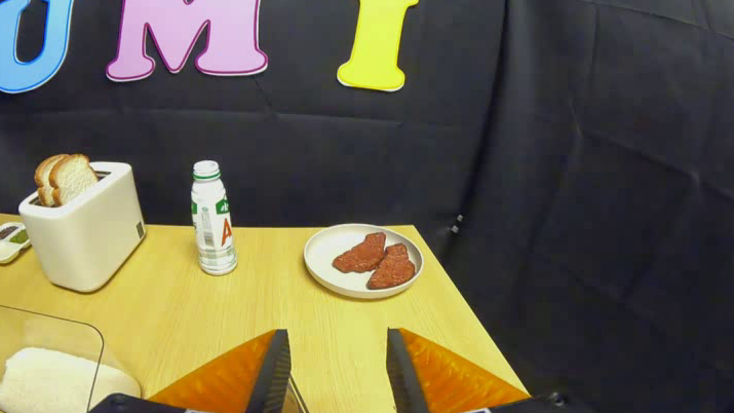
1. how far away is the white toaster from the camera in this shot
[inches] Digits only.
13.7
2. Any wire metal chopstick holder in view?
No
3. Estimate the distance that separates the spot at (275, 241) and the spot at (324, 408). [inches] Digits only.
15.6
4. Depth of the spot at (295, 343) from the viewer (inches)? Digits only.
15.5
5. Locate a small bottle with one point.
(213, 218)
